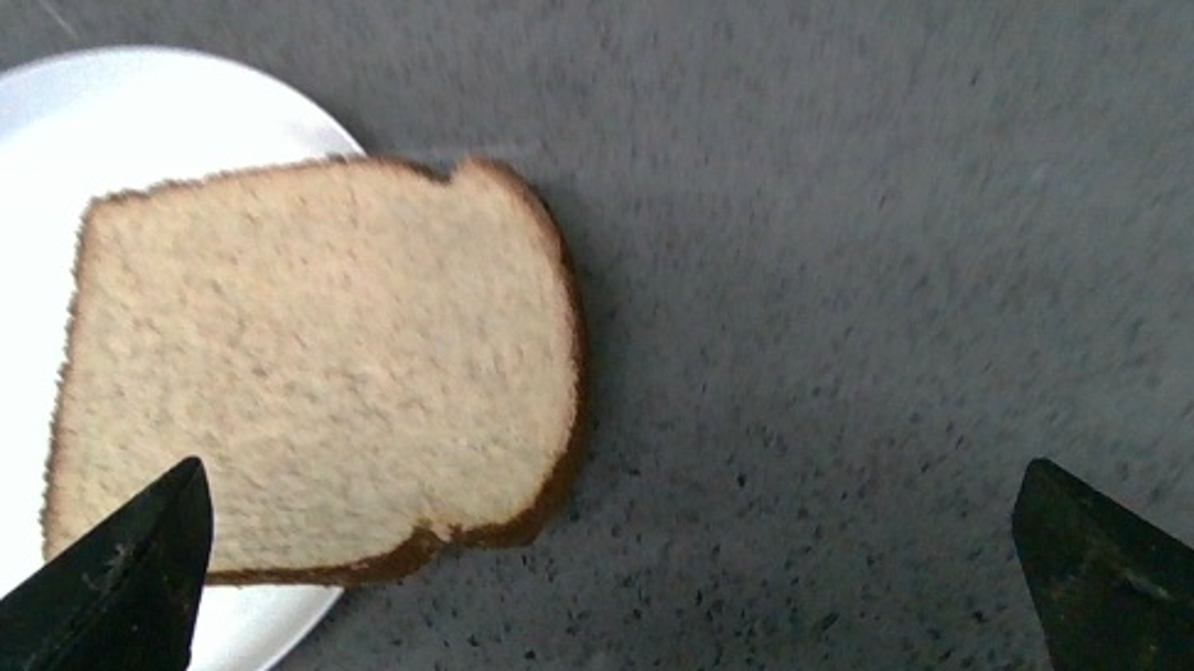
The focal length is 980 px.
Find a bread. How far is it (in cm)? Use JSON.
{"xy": [352, 330], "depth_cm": 23.1}
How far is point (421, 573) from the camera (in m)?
0.240
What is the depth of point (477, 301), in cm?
22.6
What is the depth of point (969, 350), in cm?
24.6
